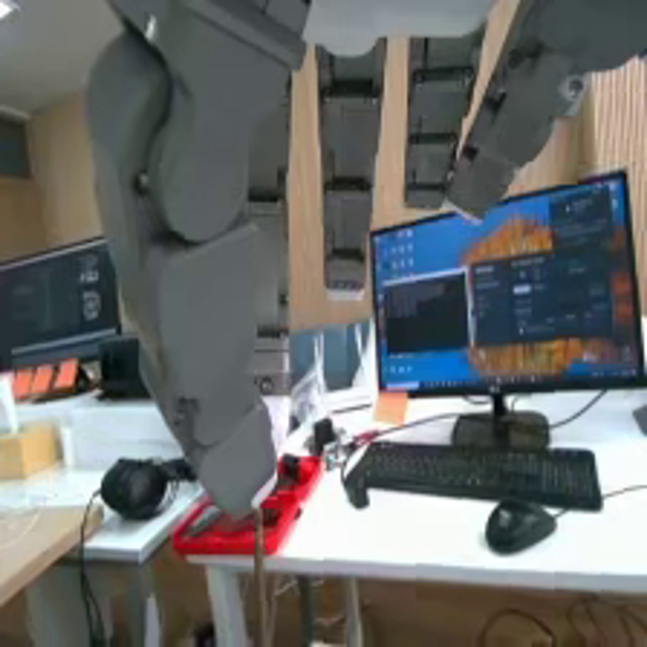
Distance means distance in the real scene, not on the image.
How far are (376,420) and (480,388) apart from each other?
0.237m

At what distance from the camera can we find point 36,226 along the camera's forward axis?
3570 mm

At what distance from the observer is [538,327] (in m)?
0.820

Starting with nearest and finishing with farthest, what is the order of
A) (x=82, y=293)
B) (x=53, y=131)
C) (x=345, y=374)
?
(x=82, y=293)
(x=345, y=374)
(x=53, y=131)

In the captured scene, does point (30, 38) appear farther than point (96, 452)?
Yes

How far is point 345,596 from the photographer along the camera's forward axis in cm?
138.0

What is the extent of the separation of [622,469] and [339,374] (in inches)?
72.73

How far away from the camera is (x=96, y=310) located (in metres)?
1.354

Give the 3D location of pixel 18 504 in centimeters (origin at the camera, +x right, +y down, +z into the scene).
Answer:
(-77.1, 34.3, 98.0)

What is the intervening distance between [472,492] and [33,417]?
4.274 feet

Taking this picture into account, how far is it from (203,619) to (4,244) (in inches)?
123.47

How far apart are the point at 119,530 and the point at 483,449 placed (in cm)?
73.7

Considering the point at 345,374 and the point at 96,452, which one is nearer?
the point at 96,452

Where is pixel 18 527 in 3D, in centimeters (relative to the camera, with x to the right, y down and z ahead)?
(-62.6, 31.4, 79.6)

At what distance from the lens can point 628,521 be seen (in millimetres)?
560

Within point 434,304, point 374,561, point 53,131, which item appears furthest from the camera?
point 53,131

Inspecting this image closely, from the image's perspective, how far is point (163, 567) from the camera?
6.763 ft

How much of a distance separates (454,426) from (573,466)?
28.5 centimetres

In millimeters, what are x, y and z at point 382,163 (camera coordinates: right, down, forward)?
(353, -769, 2542)

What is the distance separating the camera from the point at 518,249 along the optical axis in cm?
84.2

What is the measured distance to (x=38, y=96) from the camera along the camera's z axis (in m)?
3.444

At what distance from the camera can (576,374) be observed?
78.7cm
